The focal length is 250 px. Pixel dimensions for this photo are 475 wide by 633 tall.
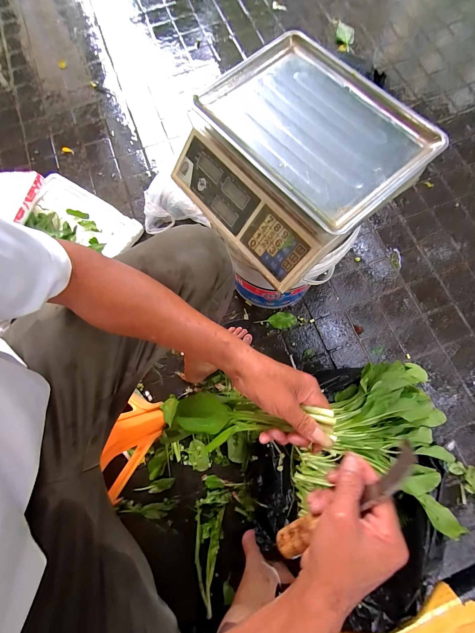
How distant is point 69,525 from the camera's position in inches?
11.43

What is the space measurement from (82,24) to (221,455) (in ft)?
6.204

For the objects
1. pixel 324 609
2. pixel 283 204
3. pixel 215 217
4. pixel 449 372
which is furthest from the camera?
pixel 449 372

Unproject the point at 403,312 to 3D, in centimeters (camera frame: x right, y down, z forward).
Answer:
(52.4, -1.1, 79.4)

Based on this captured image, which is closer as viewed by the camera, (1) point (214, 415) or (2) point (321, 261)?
(1) point (214, 415)

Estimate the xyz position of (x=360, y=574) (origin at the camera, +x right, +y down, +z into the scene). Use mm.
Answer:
(101, 213, 207)

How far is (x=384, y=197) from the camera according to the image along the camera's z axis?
0.351 metres

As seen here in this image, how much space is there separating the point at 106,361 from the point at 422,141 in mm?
565

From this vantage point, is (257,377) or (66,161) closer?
(257,377)

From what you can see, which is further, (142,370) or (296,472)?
(296,472)

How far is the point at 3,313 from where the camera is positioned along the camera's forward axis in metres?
0.225

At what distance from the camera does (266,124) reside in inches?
15.89

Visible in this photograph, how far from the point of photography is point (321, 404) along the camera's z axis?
27.8 centimetres

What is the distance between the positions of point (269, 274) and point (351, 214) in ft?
0.485

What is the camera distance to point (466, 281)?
81.0 centimetres

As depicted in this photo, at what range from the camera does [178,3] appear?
1123 mm

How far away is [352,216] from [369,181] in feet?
0.244

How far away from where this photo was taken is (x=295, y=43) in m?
0.424

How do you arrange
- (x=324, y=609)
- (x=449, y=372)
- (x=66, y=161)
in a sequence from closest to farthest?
(x=324, y=609) < (x=449, y=372) < (x=66, y=161)

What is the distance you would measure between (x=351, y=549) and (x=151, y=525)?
0.659 metres

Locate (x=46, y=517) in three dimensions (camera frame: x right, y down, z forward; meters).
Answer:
(-0.216, 0.227, 0.284)

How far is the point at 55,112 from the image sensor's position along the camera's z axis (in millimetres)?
1057

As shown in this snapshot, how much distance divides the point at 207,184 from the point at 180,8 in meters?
1.343
